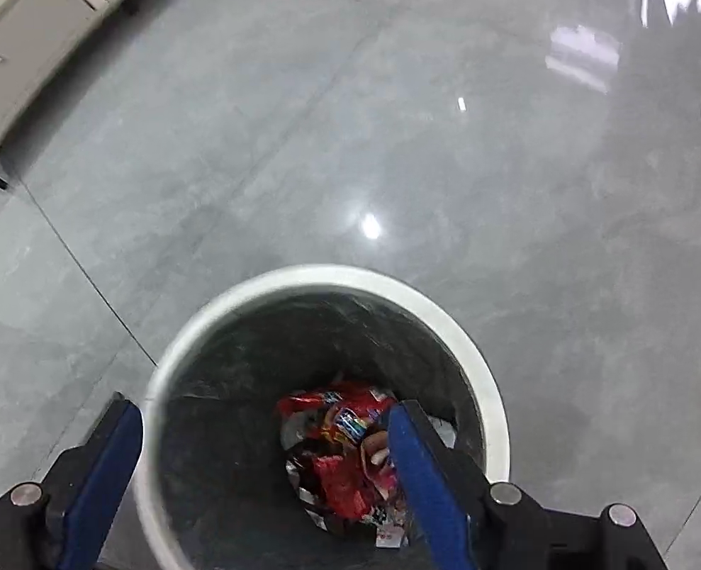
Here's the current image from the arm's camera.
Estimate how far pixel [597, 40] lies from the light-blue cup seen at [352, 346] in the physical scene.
No light-blue cup visible.
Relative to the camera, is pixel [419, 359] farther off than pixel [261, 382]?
No.
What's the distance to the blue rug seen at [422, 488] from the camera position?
No blue rug visible.
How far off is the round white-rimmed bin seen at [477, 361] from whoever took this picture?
Approximately 9.4 inches.
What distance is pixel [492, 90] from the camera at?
Approximately 24.1 inches.
